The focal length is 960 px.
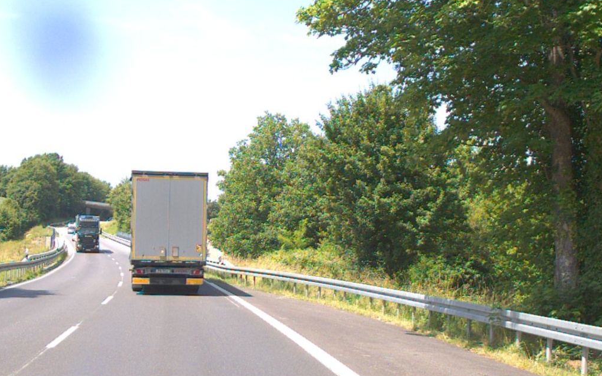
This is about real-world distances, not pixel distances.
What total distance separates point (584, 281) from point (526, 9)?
4.68 m

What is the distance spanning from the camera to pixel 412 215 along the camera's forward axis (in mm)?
37567

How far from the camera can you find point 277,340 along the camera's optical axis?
1529 cm

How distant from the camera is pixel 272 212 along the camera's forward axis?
75016 mm

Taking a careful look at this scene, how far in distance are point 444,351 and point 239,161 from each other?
6290cm

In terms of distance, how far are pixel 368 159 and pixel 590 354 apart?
22.5 metres

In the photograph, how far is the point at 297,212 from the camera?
75551mm

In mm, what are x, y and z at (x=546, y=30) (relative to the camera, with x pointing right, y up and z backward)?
(4206, 2576, -17056)

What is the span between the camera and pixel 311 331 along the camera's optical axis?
1708cm

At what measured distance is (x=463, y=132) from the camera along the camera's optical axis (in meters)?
19.3

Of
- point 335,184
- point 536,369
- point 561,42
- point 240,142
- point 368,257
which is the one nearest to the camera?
point 536,369

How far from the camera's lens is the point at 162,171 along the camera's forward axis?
1231 inches

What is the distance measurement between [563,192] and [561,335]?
247cm

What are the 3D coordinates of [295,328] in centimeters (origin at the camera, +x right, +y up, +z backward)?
(-10, -243, -1742)

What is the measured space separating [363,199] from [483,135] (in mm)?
17136

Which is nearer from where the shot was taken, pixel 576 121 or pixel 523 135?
pixel 523 135

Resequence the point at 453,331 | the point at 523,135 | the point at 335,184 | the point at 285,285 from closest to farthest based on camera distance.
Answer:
the point at 523,135, the point at 453,331, the point at 285,285, the point at 335,184

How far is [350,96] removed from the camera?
1612 inches

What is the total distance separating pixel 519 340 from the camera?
17174 mm

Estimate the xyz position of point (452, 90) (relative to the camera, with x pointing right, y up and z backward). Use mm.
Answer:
(2853, 1748, -18595)

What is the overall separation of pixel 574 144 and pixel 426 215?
17.3m

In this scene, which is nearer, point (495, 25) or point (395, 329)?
point (495, 25)

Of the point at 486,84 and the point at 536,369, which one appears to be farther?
the point at 486,84
